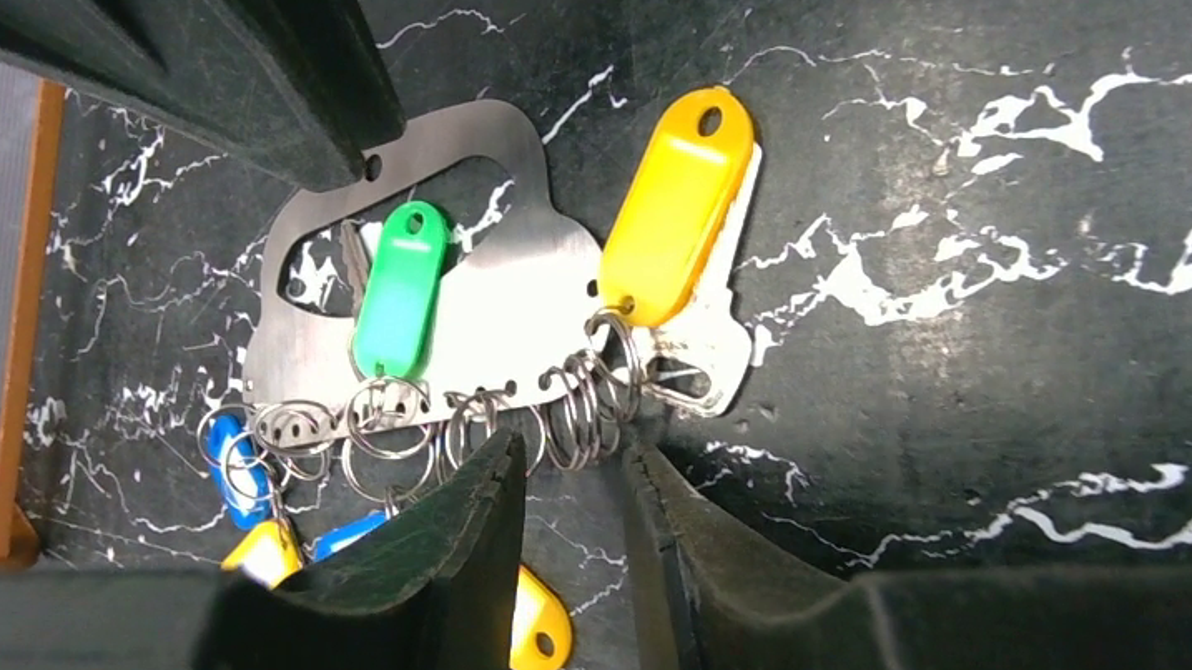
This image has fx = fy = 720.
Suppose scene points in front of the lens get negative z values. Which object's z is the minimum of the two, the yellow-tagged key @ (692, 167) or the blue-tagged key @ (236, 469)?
The blue-tagged key
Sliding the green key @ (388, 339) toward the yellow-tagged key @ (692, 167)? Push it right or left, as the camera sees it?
Right
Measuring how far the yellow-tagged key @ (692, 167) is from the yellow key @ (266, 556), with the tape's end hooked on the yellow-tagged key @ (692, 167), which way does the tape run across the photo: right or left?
Left
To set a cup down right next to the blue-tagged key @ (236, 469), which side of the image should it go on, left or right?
Left
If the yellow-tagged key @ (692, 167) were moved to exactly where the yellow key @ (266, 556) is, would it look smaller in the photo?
Yes
